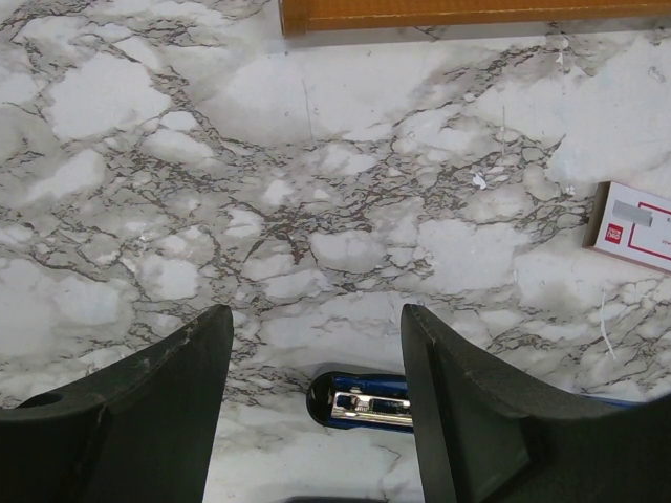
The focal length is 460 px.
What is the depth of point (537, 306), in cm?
25.9
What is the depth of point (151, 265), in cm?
23.2
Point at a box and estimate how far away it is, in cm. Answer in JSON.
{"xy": [646, 230], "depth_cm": 25.6}
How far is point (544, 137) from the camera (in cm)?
25.7
